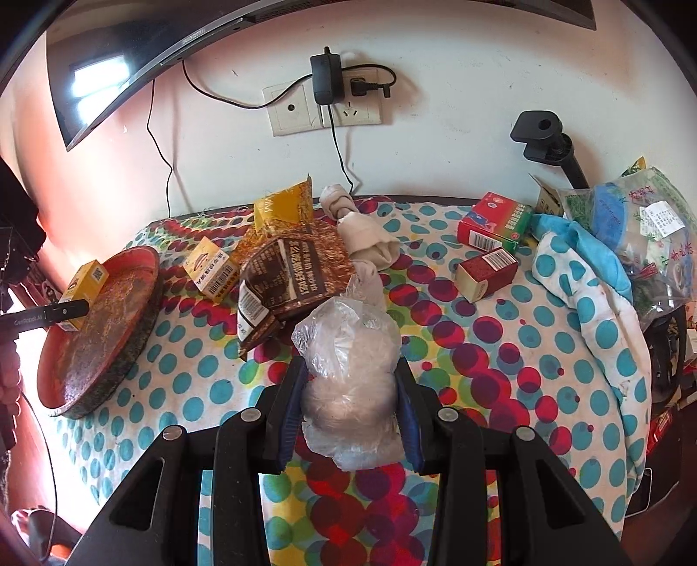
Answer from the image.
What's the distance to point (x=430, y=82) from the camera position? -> 26.3 centimeters
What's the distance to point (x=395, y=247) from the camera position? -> 27.1 centimeters
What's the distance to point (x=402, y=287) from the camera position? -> 26.1 centimeters
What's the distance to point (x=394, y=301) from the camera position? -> 25.0 centimeters
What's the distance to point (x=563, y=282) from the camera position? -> 21.1 centimeters
